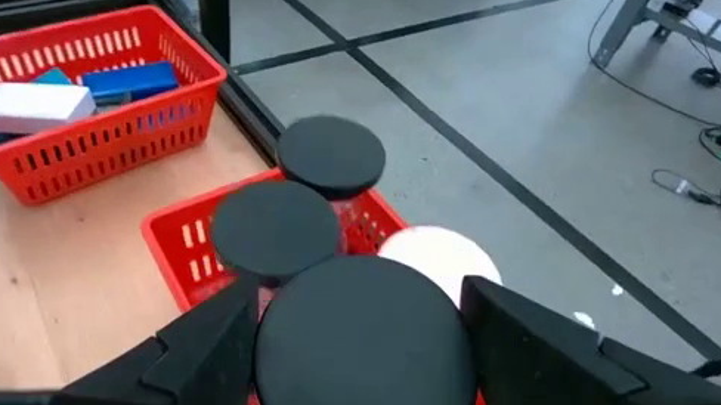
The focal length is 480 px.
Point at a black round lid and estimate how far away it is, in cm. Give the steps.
Pixel: (364, 367)
Edges: (256, 365), (472, 365)
Apparent size = 472 − 256 = 216 px
Actual size ≈ 4.0 cm
Distance = focal length × actual size ÷ apparent size = 480 × 4.0 ÷ 216 = 8.9 cm
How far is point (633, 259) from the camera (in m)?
1.382
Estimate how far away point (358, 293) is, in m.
0.095
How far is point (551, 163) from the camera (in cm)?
163.2
